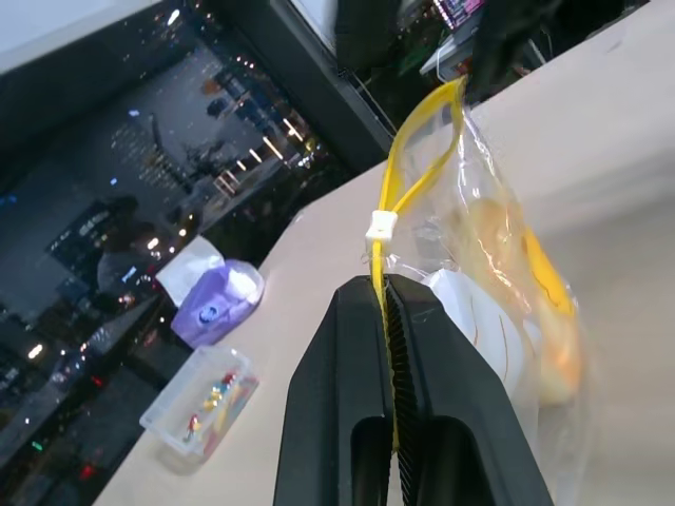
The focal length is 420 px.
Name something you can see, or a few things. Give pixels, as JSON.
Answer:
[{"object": "clear plastic bag", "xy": [496, 306]}]

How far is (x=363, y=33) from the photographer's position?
12.5 centimetres

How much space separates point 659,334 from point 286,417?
19.9 cm

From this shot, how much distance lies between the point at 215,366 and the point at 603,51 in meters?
0.547

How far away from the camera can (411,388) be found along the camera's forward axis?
0.066 meters

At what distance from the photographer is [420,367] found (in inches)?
2.61

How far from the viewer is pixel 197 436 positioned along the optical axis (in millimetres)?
385

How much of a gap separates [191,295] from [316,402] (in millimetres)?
547

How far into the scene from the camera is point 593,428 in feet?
0.582

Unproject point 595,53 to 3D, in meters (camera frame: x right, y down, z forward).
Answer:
(0.280, -0.225, 0.454)

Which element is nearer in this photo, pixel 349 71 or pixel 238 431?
pixel 349 71

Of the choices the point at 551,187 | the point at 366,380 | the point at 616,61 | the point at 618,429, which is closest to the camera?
the point at 366,380

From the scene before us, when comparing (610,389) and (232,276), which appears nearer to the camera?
(610,389)

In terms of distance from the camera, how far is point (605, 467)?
16.4cm

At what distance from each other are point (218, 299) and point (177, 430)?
18.2 cm

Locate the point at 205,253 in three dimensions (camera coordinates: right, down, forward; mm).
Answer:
(-185, -5, 577)

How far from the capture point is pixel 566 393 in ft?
0.582

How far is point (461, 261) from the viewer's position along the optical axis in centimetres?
14.2
